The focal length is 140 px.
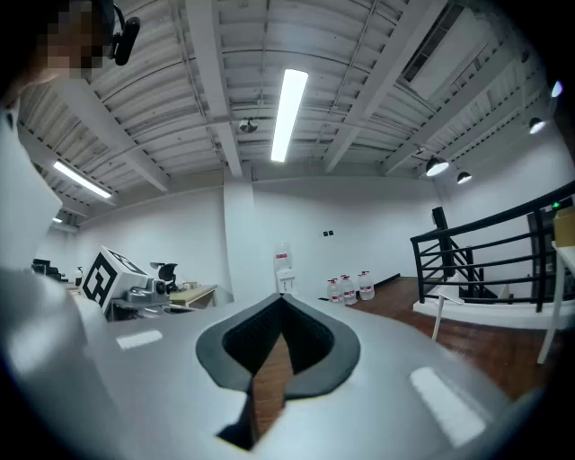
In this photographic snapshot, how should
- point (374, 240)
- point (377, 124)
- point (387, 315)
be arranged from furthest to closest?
1. point (374, 240)
2. point (377, 124)
3. point (387, 315)

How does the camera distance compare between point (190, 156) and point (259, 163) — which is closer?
point (190, 156)

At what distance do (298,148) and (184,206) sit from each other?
2.543m

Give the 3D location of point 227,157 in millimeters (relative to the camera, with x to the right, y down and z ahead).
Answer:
(-857, -1048, 1841)

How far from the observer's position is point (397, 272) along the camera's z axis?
264.5 cm

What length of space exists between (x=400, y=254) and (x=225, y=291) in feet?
13.148

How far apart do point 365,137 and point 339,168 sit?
921 millimetres

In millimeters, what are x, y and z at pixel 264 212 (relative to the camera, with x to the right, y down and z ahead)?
(-378, -275, 2553)

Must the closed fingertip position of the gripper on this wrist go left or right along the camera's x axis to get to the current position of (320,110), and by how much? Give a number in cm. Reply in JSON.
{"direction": "right", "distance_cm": 54.3}

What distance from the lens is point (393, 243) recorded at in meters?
2.786

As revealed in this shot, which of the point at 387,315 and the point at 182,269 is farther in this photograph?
the point at 182,269

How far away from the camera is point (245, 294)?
2.041 metres

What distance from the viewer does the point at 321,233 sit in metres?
2.629

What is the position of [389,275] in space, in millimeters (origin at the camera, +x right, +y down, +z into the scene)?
(2447, 1131, 2609)

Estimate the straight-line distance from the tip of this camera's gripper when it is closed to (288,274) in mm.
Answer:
2075

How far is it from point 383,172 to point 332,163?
1906 millimetres

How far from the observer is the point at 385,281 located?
8.436 ft

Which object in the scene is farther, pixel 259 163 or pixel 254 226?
pixel 259 163

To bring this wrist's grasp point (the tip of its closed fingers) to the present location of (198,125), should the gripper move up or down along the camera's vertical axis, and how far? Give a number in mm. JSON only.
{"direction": "up", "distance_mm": 1233}

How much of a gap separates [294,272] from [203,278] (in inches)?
64.81

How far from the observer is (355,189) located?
2942 mm

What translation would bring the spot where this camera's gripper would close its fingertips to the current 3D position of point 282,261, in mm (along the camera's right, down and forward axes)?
(-25, 528, 2105)

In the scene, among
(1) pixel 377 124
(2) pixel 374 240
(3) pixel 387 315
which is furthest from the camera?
(2) pixel 374 240

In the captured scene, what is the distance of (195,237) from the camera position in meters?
2.290

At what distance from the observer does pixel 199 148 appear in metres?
1.905

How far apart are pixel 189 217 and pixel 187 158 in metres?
1.121

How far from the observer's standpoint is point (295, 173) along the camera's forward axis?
2771 mm
